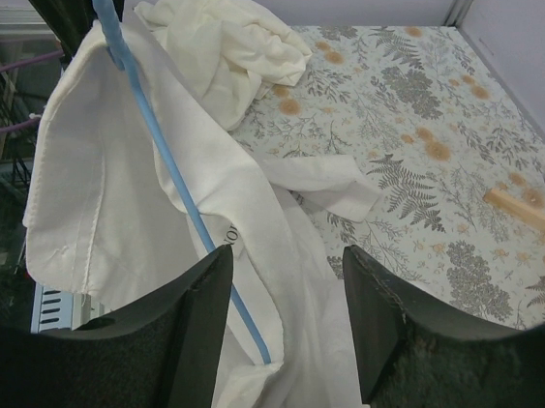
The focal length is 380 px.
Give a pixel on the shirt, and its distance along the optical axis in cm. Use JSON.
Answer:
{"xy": [112, 202], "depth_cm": 17.8}

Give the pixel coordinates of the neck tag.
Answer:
(230, 233)

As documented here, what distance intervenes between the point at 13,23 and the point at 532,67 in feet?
3.228

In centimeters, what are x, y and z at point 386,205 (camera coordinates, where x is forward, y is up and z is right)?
(56.0, -0.2, 17.1)

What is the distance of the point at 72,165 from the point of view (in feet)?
0.522

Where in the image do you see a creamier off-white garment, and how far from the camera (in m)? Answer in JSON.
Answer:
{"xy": [229, 37], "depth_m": 0.581}

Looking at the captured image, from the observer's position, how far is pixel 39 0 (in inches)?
7.27

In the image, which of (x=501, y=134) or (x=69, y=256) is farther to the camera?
(x=501, y=134)

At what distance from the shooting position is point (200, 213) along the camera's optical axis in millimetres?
167

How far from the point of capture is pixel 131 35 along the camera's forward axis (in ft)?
0.490

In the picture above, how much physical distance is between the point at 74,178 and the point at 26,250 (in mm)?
38

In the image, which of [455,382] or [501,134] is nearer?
[455,382]

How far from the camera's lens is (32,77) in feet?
2.201

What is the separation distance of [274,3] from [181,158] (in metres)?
0.750

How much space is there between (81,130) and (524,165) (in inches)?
28.11

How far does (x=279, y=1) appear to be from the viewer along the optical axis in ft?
2.635

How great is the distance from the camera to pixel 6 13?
27.95 inches

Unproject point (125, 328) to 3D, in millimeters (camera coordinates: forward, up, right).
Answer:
(71, -23, -27)

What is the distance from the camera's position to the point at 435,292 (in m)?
0.488

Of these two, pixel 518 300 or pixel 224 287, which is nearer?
pixel 224 287
